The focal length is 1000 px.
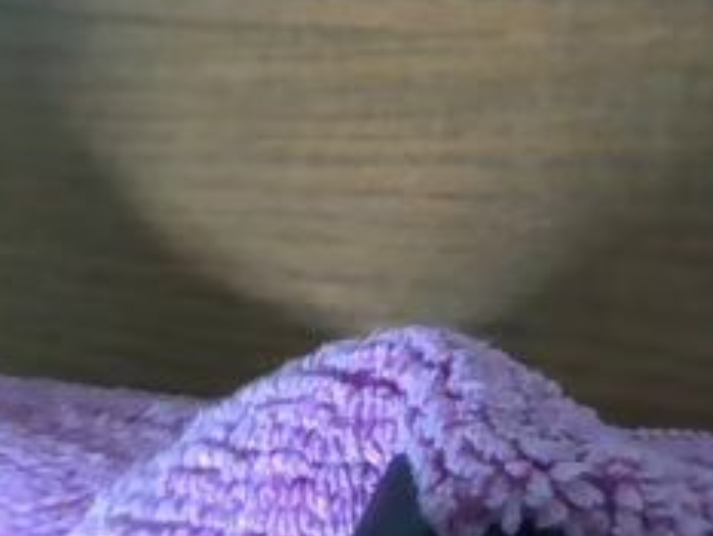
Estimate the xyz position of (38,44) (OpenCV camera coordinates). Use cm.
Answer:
(-9.1, -6.5, 29.1)

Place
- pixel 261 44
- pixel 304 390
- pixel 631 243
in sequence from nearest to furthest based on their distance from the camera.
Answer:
pixel 304 390 → pixel 631 243 → pixel 261 44

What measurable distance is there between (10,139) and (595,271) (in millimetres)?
179

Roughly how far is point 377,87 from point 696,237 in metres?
0.081

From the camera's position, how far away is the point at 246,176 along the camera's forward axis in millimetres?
244

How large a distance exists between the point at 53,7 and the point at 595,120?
0.171 m

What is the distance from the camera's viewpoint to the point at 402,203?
219 mm

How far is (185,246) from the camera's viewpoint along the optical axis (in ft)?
0.824

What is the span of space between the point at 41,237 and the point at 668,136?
0.567 ft

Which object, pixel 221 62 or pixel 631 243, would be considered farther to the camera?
pixel 221 62

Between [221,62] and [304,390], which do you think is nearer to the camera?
[304,390]

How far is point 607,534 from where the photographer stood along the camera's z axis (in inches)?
3.41

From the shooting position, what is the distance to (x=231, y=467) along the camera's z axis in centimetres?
15.1

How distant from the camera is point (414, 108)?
22.1 centimetres

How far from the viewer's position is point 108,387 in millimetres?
259

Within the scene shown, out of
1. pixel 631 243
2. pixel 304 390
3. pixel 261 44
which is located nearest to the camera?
pixel 304 390

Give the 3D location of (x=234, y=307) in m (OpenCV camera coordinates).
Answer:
(-0.028, 0.009, 0.241)

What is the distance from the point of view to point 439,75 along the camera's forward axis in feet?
0.715

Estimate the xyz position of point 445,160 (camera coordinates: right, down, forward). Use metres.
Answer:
(0.020, -0.023, 0.215)

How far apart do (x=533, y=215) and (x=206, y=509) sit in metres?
0.088

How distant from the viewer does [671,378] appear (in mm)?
184
